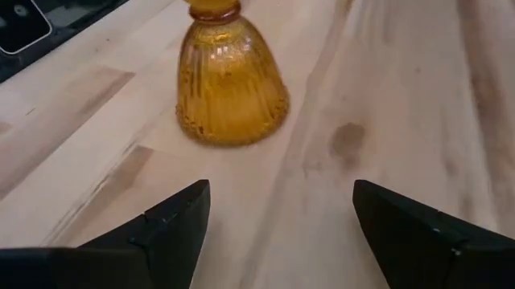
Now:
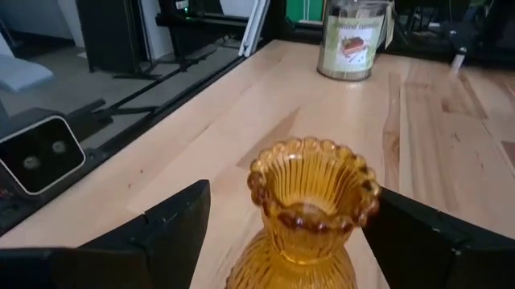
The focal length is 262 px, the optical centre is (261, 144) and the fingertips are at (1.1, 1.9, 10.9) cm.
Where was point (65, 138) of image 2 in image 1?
[26, 4]
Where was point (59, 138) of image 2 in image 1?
[19, 2]
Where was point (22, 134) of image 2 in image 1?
out of view
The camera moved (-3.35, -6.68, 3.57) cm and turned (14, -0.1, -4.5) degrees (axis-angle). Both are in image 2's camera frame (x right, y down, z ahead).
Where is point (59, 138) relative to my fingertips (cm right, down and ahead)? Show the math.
In image 1: (19, 2)
Lens distortion: small
With the camera's turn undone = (19, 2) rotated by (-14, 0.1, 4.5) degrees = (52, 61)
Parallax in y = 61 - 138 = -77 px
Pixels from centre = 61 - 144 = -83 px
Depth = (focal length * move down - pixels from centre * move ahead) / parallax = (262 * (-6.68) - (-83) * 3.57) / (-77) = (-1750.16 - (-296.31)) / (-77) = -1453.85 / (-77) = 18.9 cm
Right of the camera ~ -14.9 cm
Down from the camera ~ -0.5 cm
From the fingertips = (right, down, depth) - fingertips = (-14.9, -0.5, 18.9) - (1.1, 1.9, 10.9) = (-16.0, -2.4, 8.0) cm
Between the fingers? no
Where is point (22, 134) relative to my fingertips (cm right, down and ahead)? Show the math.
In image 1: out of view, so can't triangulate
Estimated depth ~ 16.1 cm
Right of the camera ~ -15.0 cm
Down from the camera ~ -0.6 cm
From the fingertips = (right, down, depth) - fingertips = (-15.0, -0.6, 16.1) - (1.1, 1.9, 10.9) = (-16.1, -2.5, 5.2) cm
Between the fingers? no
